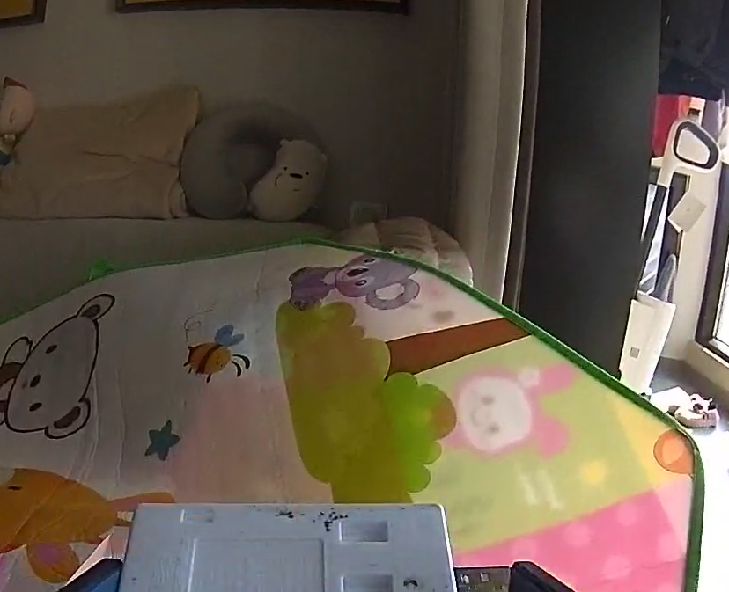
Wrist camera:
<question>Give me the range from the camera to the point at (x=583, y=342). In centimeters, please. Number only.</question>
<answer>119.6</answer>
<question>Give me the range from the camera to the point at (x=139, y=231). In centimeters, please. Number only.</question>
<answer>131.0</answer>
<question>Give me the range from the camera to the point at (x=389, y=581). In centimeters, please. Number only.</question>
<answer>11.9</answer>
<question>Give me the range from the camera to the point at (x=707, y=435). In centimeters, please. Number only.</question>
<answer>246.8</answer>
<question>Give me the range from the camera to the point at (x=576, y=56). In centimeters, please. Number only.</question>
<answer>105.5</answer>
